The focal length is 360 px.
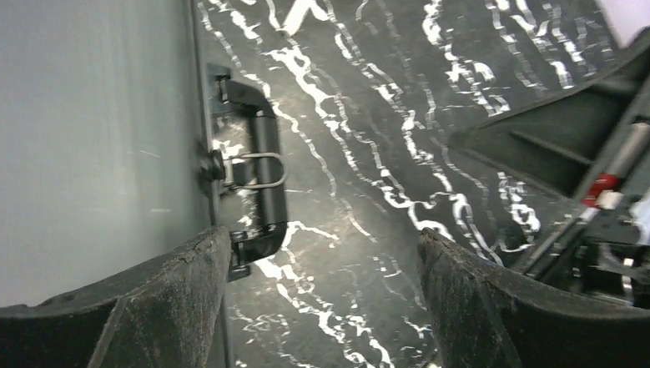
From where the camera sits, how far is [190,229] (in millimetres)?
242

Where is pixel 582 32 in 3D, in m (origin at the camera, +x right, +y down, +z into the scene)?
(0.323, -0.189, 0.447)

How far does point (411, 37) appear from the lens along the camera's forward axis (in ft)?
1.217

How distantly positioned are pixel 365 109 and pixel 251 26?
0.420ft

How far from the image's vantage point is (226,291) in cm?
29.7

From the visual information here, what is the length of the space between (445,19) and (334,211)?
0.239 m

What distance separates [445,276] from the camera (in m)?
0.111

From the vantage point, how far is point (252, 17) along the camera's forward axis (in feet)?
1.052

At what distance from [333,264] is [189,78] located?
0.644 feet

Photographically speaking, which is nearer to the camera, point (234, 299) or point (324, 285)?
point (234, 299)

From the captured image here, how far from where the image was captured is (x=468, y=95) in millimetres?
389

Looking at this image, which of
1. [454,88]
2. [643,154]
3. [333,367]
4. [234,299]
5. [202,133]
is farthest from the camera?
[454,88]

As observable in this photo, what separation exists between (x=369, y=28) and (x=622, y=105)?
0.236 meters

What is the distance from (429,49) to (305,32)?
0.133m

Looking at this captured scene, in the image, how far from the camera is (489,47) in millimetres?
401

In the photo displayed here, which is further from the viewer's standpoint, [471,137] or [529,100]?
[529,100]

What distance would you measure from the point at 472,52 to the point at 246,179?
0.285 meters

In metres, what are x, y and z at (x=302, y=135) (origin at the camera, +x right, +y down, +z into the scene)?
(-0.020, -0.044, 0.329)

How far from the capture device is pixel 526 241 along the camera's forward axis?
1.322 feet

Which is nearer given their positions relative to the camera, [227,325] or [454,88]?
[227,325]

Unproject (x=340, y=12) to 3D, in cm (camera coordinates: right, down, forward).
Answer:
(1.5, -16.4, 34.7)

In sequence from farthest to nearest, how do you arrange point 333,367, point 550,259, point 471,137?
point 550,259 > point 333,367 > point 471,137

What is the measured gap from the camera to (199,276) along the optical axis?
113 millimetres
